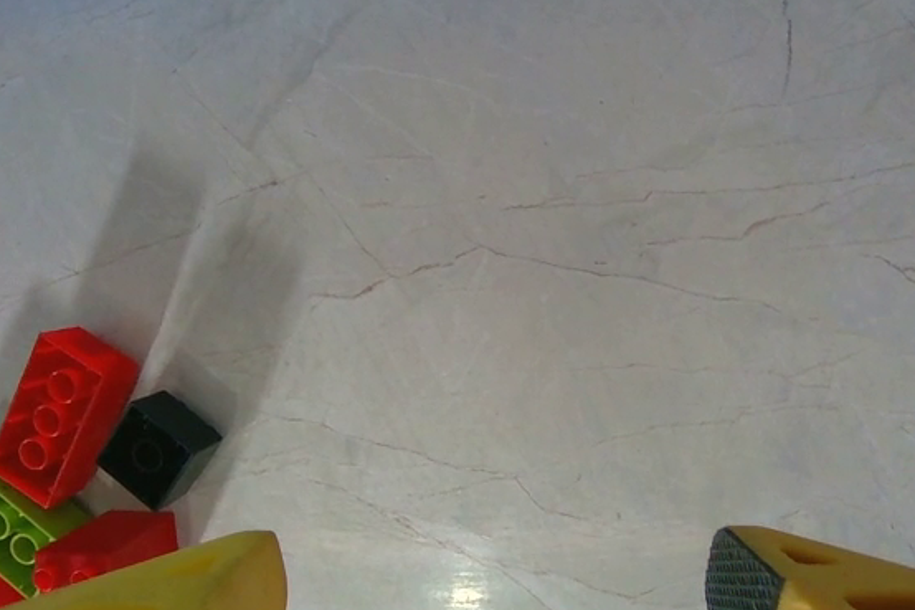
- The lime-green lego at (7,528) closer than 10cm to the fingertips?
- no
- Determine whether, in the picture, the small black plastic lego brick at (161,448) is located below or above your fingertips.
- In the picture, the small black plastic lego brick at (161,448) is above the fingertips.
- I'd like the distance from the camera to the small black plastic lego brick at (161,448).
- The camera is 24.3cm from the small black plastic lego brick at (161,448).
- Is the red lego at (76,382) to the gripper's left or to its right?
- Easy: left.
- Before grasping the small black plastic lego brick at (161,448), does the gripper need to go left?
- yes
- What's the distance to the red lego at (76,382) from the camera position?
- Its depth is about 24.6cm.
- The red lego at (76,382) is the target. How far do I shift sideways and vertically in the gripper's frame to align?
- The alignment correction needed for the red lego at (76,382) in the tool frame is 15.9cm left and 5.8cm down.
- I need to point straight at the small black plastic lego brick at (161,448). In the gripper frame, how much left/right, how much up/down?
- The in-plane displacement from the gripper axis to the small black plastic lego brick at (161,448) amounts to 12.5cm left and 7.8cm down.
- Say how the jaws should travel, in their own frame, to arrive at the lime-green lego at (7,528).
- In the end effector's own frame, reaching the lime-green lego at (7,528) takes a move of 19.7cm left, 11.9cm down and 12.8cm forward.
